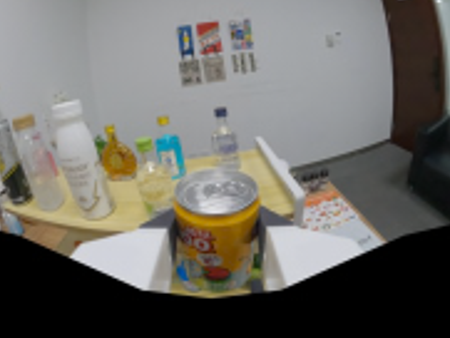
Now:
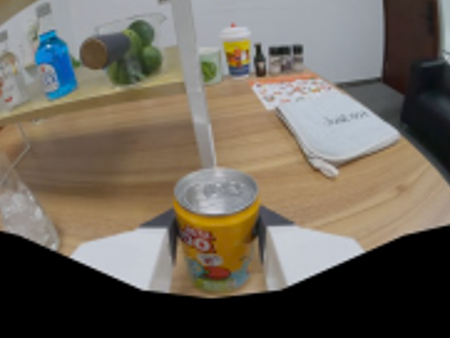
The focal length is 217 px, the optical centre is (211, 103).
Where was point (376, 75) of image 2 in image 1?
[385, 137]
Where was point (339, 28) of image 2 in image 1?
[351, 100]
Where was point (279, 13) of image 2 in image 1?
[296, 93]
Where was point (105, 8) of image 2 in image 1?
[130, 85]
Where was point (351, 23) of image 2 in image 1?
[363, 93]
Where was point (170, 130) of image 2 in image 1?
hidden
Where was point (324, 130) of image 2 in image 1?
hidden
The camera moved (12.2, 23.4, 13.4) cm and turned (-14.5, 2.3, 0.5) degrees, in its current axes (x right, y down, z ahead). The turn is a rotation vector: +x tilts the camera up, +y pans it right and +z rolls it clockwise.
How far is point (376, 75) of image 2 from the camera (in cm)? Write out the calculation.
Match in image 1: (385, 137)
Lens distortion: too large to triangulate
Depth by eye ~ 221.2 cm
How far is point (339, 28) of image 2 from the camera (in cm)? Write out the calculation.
Match in image 1: (351, 100)
Lens distortion: too large to triangulate
Depth by eye ~ 195.2 cm
